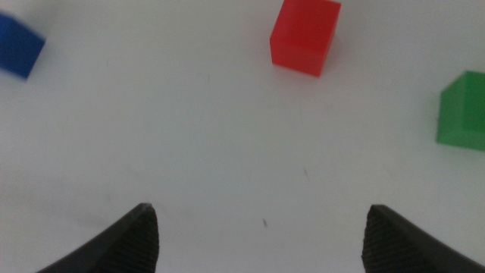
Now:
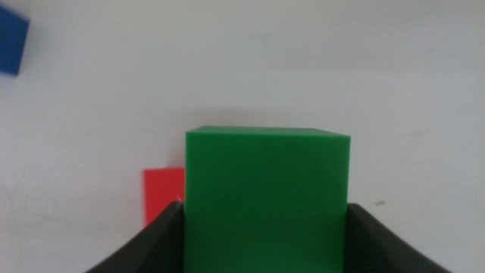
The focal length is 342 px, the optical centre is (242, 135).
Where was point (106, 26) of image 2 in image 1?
[95, 53]
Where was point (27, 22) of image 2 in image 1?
[43, 41]
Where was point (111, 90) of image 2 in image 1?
[87, 99]
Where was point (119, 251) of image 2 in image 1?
on the gripper
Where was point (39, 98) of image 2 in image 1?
[38, 98]
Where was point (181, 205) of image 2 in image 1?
on the gripper
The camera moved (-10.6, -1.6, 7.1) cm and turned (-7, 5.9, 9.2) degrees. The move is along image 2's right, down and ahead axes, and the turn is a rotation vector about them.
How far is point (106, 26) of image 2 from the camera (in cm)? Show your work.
In image 1: (95, 53)
Lens distortion: small
With the camera's turn undone = (95, 53) rotated by (7, -5.9, -9.2) degrees = (29, 32)
Shift in x = 29 - 106 = -77 px
Pixels from centre = 29 - 242 = -213 px
Depth = (focal length * move right - pixels from centre * move ahead) / shift = (342 * (-10.6) - (-213) * 7.1) / (-77) = (-3625.2 - (-1512.3)) / (-77) = -2112.9 / (-77) = 27.4 cm
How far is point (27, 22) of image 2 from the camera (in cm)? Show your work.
In image 1: (43, 41)
Lens distortion: small
With the camera's turn undone = (43, 41) rotated by (7, -5.9, -9.2) degrees = (-34, 26)
Shift in x = -34 - 27 = -61 px
Pixels from centre = -34 - 242 = -276 px
Depth = (focal length * move right - pixels from centre * move ahead) / shift = (342 * (-10.6) - (-276) * 7.1) / (-61) = (-3625.2 - (-1959.6)) / (-61) = -1665.6 / (-61) = 27.3 cm
